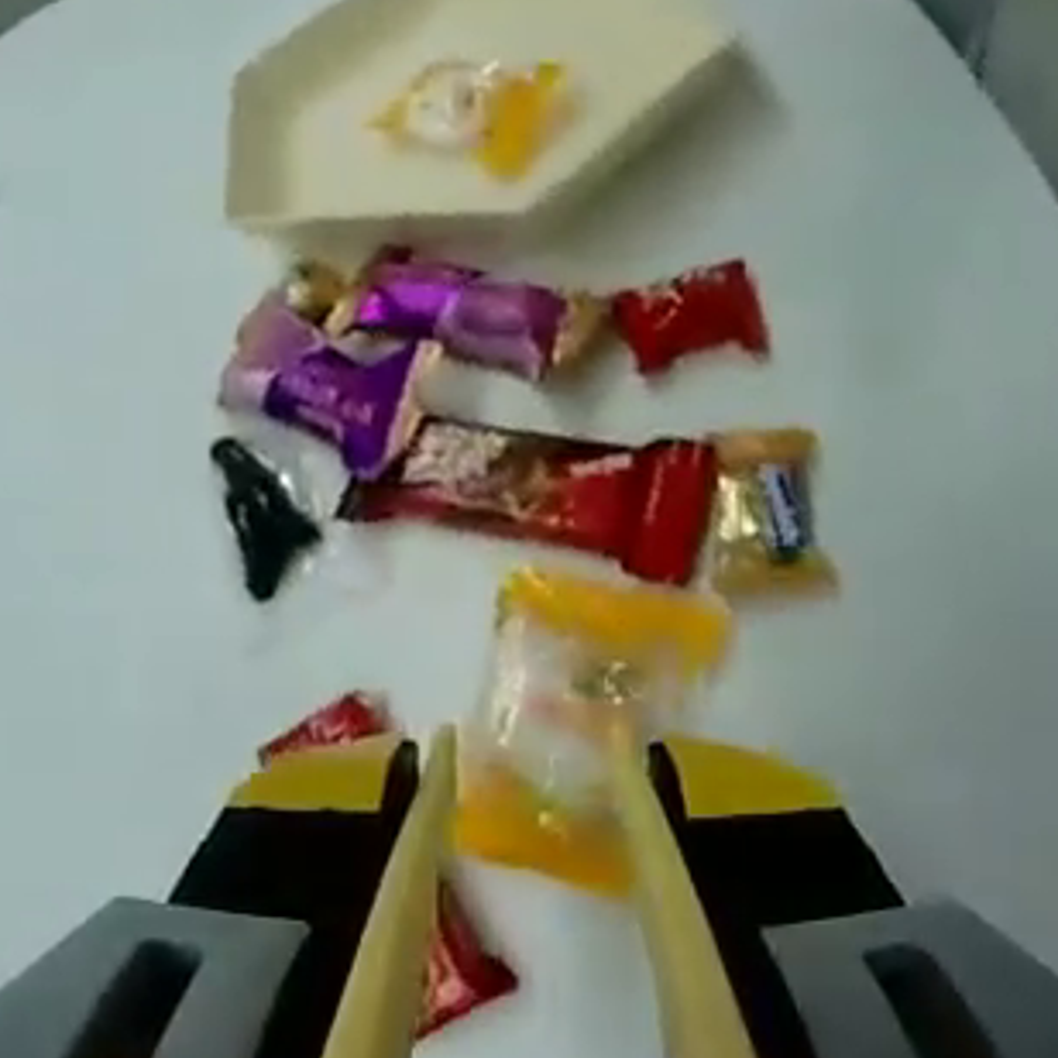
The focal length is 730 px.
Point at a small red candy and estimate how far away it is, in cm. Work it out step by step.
Position in the image: (695, 317)
Edges: (615, 334), (760, 305)
Span in pixels = √((760 − 615)² + (334 − 305)²) = 148 px
Physical span ≈ 4.2 cm
Depth = focal length × physical span ÷ span in pixels = 730 × 4.2 ÷ 148 = 20.7 cm
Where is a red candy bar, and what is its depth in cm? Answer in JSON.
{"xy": [541, 486], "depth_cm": 18.0}
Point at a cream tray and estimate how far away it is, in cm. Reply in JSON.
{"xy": [400, 173], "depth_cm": 26.4}
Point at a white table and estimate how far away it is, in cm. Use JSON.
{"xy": [25, 647], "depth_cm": 20.9}
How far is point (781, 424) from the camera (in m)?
0.19
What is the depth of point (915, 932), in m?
0.05
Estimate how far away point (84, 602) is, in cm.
21.2
